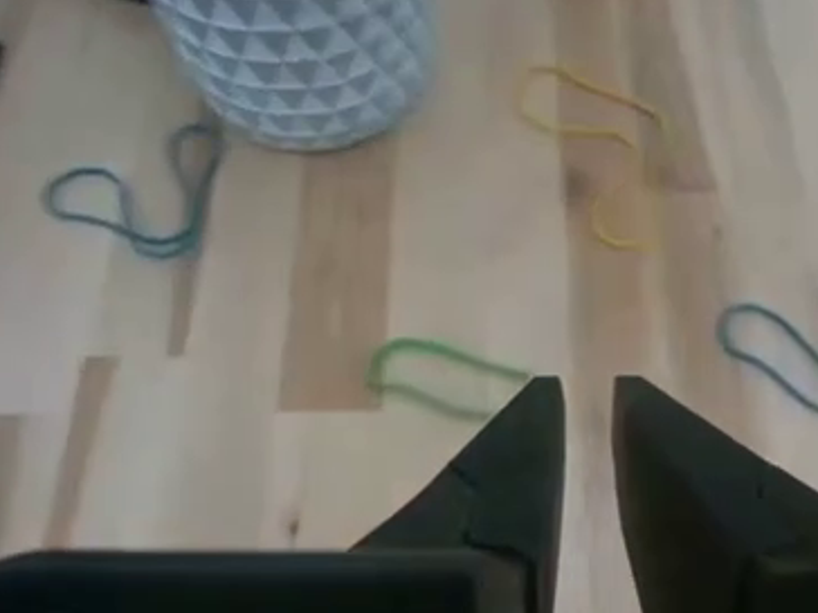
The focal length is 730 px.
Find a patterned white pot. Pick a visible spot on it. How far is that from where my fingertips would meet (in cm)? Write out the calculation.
Where the fingertips would meet: at (590, 402), depth ≈ 10.9 cm
Patterned white pot: at (295, 19), depth ≈ 29.6 cm
Ahead = object depth - fingertip depth = 29.6 - 10.9 = 18.7 cm
Right of the fingertips ≈ -10.2 cm
Down from the fingertips ≈ -12.4 cm
Total distance = √(ahead² + right² + down²) = √(18.7² + (-10.2)² + (-12.4)²) = 24.6 cm
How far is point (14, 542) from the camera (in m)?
0.293
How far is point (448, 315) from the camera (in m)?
0.347
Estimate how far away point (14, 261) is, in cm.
34.5
